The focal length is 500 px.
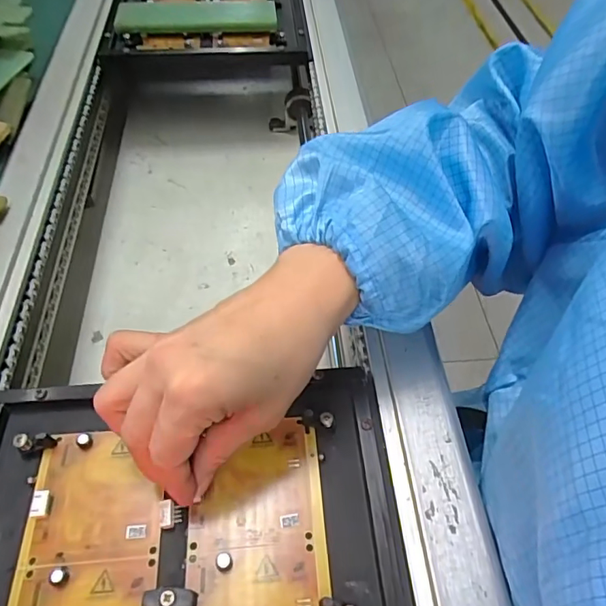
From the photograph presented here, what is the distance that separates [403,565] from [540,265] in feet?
0.641

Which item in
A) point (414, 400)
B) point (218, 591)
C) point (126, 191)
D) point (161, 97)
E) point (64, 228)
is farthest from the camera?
point (161, 97)

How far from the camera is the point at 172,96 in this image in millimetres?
713

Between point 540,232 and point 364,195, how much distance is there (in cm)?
11.9

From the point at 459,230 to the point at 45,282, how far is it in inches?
12.00

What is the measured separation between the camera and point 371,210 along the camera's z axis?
10.06 inches

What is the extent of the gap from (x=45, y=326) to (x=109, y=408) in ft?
0.568

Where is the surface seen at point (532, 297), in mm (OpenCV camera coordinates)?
(146, -3, 317)

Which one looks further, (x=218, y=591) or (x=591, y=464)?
(x=218, y=591)

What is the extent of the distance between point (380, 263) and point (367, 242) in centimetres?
1.2

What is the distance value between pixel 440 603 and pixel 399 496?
0.054 meters

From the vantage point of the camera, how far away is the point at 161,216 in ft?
1.845

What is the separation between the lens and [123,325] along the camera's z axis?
0.476m

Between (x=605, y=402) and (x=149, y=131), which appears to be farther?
(x=149, y=131)

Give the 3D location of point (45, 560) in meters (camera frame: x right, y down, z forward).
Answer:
(-0.133, 0.133, 0.261)

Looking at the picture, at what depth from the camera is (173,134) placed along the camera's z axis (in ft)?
2.104

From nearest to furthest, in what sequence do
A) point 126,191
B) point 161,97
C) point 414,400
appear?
point 414,400 → point 126,191 → point 161,97

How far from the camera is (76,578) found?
257 millimetres

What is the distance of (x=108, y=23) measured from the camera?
0.572 meters

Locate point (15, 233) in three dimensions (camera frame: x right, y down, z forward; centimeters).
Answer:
(-22.0, -5.3, 38.6)

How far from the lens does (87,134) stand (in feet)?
1.639

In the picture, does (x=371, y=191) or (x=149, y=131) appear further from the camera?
(x=149, y=131)

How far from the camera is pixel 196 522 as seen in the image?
0.900 feet
